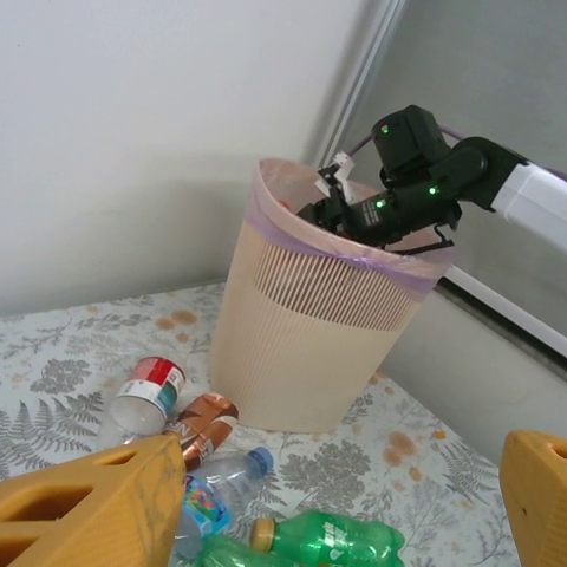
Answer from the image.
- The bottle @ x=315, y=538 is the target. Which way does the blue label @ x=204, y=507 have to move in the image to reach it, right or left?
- Right.
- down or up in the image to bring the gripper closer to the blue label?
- Down.
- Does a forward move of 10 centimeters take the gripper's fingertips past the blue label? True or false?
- False.
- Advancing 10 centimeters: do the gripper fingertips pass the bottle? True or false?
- False.
